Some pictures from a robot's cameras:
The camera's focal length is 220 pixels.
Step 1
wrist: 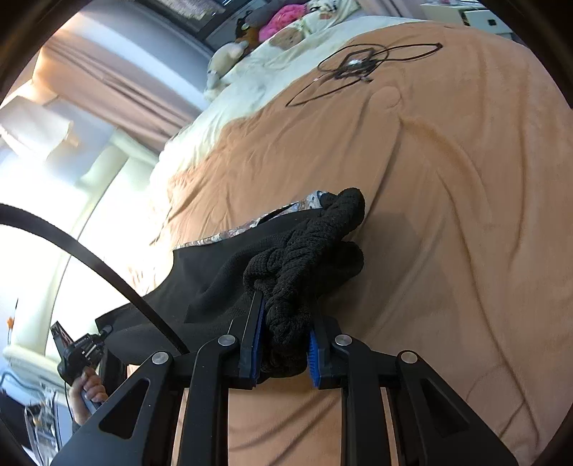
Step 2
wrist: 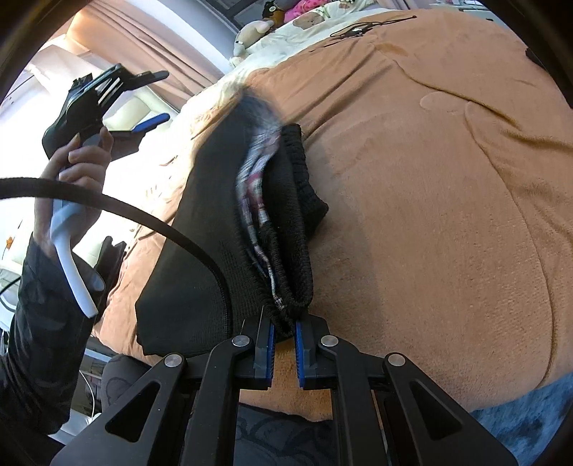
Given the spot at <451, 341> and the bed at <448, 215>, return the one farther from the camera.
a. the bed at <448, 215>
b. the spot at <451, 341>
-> a
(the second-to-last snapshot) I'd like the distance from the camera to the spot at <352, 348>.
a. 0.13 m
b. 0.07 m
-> b
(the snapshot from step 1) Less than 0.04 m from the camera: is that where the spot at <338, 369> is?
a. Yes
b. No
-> b
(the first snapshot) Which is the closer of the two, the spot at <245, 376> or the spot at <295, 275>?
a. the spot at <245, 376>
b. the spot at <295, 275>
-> a
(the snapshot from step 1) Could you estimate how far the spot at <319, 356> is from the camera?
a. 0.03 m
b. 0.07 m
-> b
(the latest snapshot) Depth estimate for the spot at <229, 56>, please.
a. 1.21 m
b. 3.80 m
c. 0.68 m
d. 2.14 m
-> a
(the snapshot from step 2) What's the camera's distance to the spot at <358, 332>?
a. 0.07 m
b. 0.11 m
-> b
